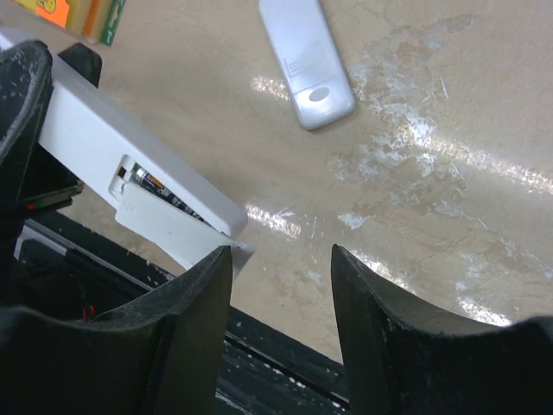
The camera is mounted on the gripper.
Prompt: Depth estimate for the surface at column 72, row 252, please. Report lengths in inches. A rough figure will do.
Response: It's 17 in away.

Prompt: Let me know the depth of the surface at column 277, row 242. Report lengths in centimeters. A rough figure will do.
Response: Its depth is about 35 cm.

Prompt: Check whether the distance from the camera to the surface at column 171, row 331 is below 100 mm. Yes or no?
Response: Yes.

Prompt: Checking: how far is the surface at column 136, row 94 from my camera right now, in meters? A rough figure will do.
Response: 0.39 m or so.

